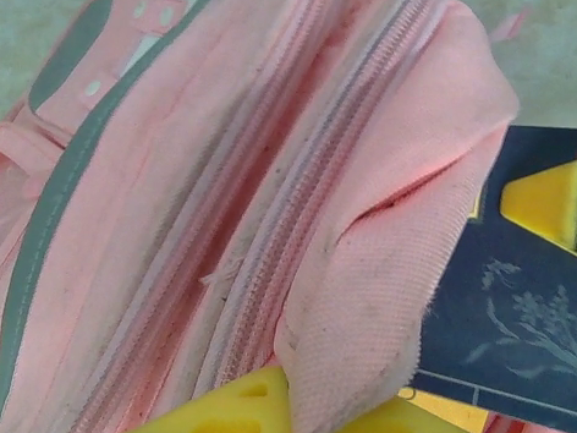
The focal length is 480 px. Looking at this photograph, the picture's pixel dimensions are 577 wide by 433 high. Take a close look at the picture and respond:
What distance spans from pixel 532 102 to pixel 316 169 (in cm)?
37.2

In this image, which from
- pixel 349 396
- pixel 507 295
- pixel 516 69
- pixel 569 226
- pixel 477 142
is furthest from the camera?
pixel 516 69

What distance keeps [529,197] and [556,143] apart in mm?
33

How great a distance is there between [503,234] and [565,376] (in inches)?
2.50

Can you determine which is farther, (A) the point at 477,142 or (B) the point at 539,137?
(B) the point at 539,137

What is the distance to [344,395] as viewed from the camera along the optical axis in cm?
6.9

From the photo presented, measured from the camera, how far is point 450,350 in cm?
21.6

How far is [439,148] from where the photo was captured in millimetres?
89

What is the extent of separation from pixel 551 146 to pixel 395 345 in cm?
17.8

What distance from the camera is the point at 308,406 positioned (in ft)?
0.238

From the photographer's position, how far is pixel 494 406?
205 millimetres

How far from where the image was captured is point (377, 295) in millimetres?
76

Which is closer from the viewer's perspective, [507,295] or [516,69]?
[507,295]

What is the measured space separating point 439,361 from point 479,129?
154 mm

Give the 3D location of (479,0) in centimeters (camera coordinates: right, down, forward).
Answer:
(16.8, -19.0, 41.7)

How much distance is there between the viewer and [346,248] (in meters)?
0.082

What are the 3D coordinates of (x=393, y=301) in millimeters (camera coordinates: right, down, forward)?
(16, 13, 75)

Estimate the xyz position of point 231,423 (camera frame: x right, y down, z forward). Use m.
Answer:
(-0.008, 0.031, 0.072)

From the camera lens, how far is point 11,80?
0.434 meters

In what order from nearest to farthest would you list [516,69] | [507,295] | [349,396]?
[349,396]
[507,295]
[516,69]

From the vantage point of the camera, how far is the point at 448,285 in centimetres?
22.0

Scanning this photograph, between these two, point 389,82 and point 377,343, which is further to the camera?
point 389,82
